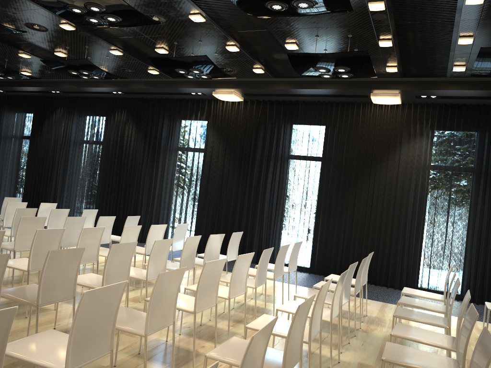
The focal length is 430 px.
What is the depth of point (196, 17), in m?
5.494
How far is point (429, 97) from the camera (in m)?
7.502
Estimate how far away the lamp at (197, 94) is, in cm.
938.2
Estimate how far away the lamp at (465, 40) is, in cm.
526.4
